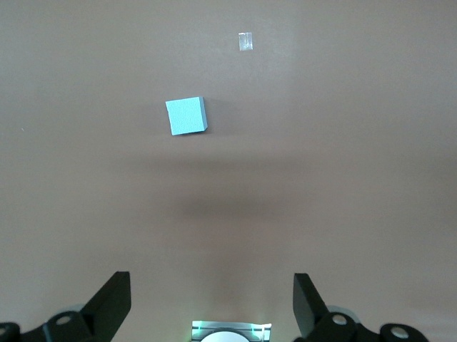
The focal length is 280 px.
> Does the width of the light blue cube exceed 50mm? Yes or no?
Yes.
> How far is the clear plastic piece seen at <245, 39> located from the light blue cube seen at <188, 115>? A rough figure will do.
Approximately 176mm.
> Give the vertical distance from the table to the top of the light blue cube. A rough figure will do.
Approximately 51mm.
